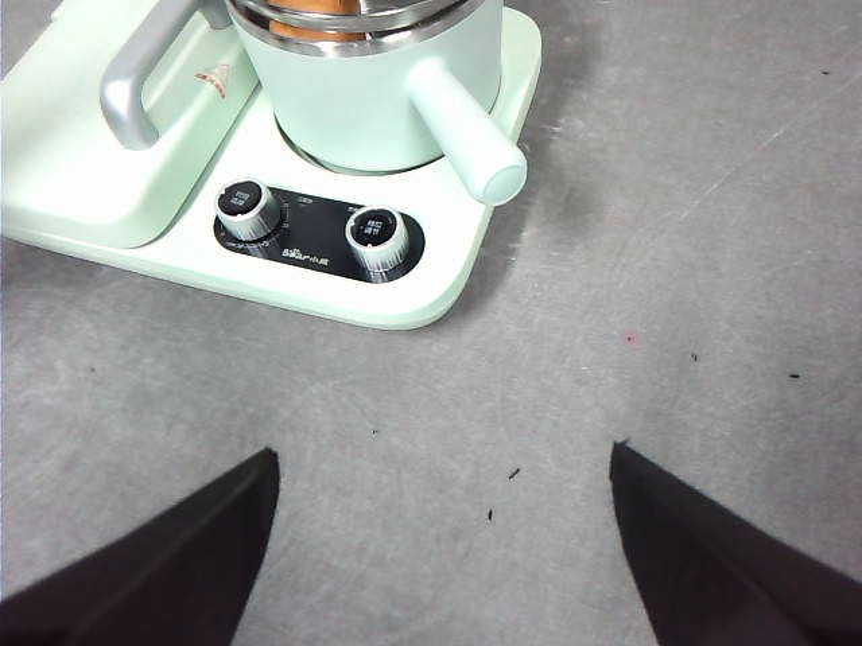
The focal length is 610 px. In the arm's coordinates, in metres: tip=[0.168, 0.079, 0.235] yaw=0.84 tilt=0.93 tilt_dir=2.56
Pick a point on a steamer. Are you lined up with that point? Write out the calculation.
Steamer: pixel (379, 94)
Where the gripper would land if lowered vertically: (525, 601)
Gap right in the image ≈ -0.051 m
Gap up in the image ≈ 0.227 m
Image right, in the arm's axes = (cos(yaw), sin(yaw)) = (cos(0.84), sin(0.84)) = (0.667, 0.745)
Image up, in the arm's axes = (-sin(yaw), cos(yaw)) = (-0.745, 0.667)
Move = gap right * image right + gap up * image up = -0.051 * (0.667, 0.745) + 0.227 * (-0.745, 0.667) = (-0.203, 0.113) m
Target = tip + move = (0.168, 0.079) + (-0.203, 0.113) = (-0.035, 0.192) m
Length of the move = sqrt((-0.203)^2 + 0.113^2) = 0.232 m
Lined up (within 0.02 m)? 0.232 >= 0.02, so no
